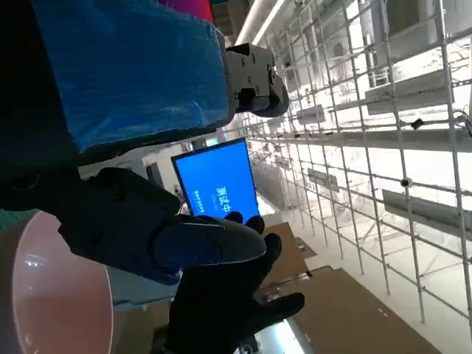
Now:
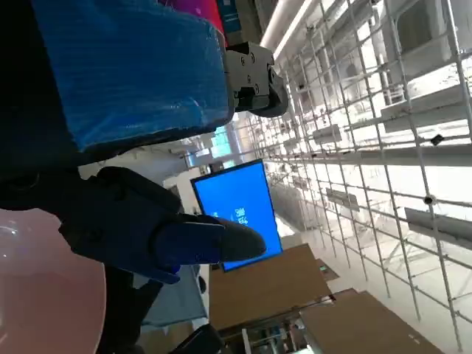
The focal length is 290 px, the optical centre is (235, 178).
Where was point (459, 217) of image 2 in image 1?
[432, 200]
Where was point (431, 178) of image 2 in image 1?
[409, 161]
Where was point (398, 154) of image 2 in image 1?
[379, 137]
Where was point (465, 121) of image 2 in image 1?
[445, 106]
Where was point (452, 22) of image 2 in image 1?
[440, 4]
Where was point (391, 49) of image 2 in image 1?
[379, 30]
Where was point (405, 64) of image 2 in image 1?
[392, 46]
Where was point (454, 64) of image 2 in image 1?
[439, 48]
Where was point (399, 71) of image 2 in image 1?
[385, 53]
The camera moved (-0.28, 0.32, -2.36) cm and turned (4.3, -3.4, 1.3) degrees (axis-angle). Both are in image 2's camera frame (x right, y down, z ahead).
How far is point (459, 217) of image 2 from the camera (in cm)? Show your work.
In image 1: (432, 200)
Lens distortion: small
With the camera's turn undone = (432, 200) rotated by (-4.3, 3.4, -1.3) degrees = (461, 219)
Disparity in x = 461 − 459 = 2 px, too small to triangulate
Estimated depth ≈ 245.4 cm
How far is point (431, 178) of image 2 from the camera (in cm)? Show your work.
In image 1: (409, 161)
Lens distortion: small
With the camera's turn undone = (409, 161) rotated by (-4.3, 3.4, -1.3) degrees = (433, 178)
Disparity in x = 433 − 431 = 2 px, too small to triangulate
Estimated depth ≈ 264.2 cm
